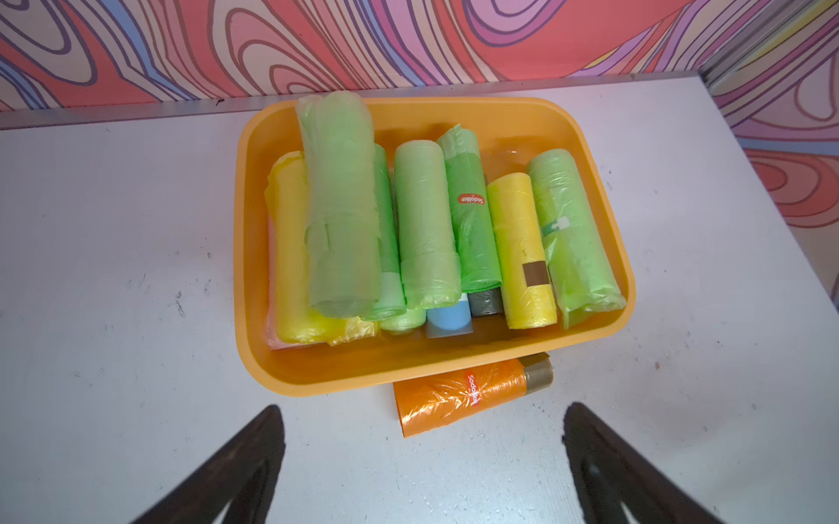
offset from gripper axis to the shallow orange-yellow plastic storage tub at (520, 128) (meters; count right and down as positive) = [0.120, -0.059]
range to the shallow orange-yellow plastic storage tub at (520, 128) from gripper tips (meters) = 0.345
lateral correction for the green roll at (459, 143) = right
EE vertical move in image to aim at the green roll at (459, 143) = up
